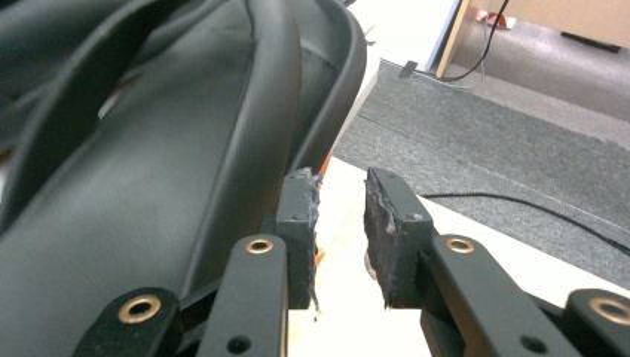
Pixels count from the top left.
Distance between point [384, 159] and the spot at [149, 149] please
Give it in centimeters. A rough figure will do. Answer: approx. 109 centimetres
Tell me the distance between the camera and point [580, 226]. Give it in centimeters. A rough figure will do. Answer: approx. 104 centimetres
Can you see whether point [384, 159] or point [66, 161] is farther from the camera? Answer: point [384, 159]
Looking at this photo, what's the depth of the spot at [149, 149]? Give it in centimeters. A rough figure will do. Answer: approx. 17 centimetres
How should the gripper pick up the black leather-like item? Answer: Pinch a fold or strap gently.
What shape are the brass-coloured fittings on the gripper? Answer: They are round rings with a hole in the middle.
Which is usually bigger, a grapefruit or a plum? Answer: A grapefruit.
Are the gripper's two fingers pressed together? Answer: No, there's a gap between them.
